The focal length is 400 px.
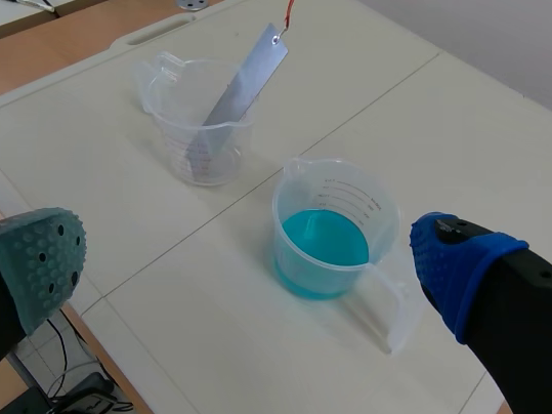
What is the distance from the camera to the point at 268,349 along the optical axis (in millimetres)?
308

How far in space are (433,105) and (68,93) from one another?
42.4cm

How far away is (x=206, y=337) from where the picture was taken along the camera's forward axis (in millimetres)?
310

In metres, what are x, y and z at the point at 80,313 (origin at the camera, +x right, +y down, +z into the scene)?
(-0.153, 0.083, 0.312)

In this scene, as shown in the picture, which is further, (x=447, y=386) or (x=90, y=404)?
(x=90, y=404)

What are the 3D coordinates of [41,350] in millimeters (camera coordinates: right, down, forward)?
(-686, 421, 1164)

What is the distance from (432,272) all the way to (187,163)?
0.944 feet

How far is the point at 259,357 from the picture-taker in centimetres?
30.5

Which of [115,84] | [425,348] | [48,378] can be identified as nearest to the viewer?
[425,348]

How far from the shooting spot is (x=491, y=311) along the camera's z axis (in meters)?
0.08

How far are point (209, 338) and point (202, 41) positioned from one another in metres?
0.38

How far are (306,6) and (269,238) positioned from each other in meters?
0.39

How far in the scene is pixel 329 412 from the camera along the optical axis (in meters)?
0.29

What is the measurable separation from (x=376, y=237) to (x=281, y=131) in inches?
7.11

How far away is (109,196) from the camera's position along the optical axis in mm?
376

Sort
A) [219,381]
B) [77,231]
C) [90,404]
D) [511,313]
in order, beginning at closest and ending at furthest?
1. [511,313]
2. [77,231]
3. [219,381]
4. [90,404]

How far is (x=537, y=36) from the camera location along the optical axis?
584mm

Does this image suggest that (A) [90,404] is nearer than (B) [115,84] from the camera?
No

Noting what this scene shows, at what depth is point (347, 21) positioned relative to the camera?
57.6 cm

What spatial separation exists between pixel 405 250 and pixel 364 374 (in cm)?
12.0

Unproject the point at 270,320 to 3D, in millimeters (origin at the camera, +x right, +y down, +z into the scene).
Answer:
(-4, 91, 321)

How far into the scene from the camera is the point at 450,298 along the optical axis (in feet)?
0.31

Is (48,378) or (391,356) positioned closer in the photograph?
(391,356)
